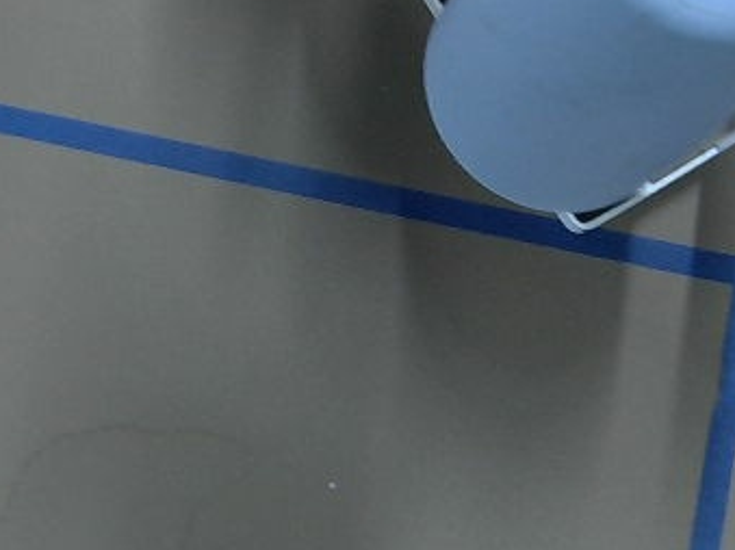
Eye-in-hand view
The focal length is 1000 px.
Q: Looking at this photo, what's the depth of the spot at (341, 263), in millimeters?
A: It's 343 millimeters away.
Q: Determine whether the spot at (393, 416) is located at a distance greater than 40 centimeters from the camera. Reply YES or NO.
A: NO
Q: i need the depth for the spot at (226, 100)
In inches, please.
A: The depth is 13.7 inches.
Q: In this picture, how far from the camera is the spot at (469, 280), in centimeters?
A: The spot at (469, 280) sits about 34.2 centimeters away.
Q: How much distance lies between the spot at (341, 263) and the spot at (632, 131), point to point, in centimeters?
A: They're about 14.6 centimeters apart.
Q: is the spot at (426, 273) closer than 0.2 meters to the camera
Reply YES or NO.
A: NO
